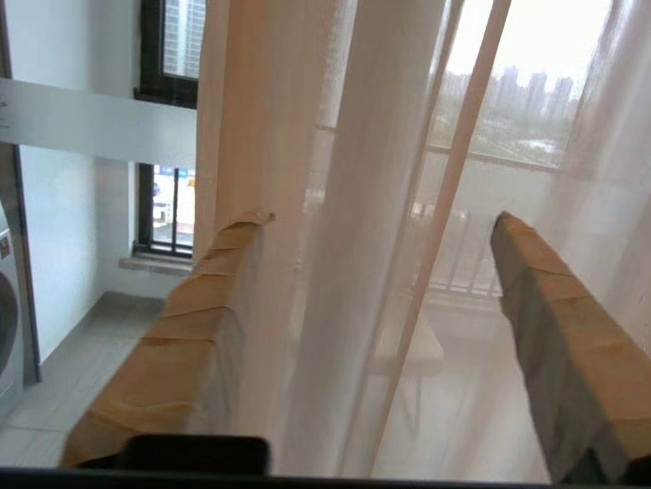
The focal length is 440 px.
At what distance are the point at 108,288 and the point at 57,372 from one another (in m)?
0.472

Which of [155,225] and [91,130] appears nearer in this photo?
[91,130]

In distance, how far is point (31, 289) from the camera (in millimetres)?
1475

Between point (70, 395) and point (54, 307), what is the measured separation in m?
0.323

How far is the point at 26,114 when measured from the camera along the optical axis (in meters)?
0.489

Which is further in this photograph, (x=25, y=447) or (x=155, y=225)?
(x=155, y=225)

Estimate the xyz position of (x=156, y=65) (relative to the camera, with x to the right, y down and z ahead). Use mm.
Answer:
(-678, -716, 1802)

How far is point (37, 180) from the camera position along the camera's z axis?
1.462m

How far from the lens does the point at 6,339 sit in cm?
136.7

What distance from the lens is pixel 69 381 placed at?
1649mm

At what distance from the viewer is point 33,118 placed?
0.491 m

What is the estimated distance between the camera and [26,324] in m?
1.474

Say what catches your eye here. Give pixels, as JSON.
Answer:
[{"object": "sheer curtains", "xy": [369, 204]}]

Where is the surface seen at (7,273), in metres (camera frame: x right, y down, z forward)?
(-0.940, 0.086, 1.333)

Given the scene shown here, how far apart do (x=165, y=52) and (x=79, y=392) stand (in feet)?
4.378

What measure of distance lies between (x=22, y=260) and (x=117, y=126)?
117.1 centimetres

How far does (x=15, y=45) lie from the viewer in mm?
1258
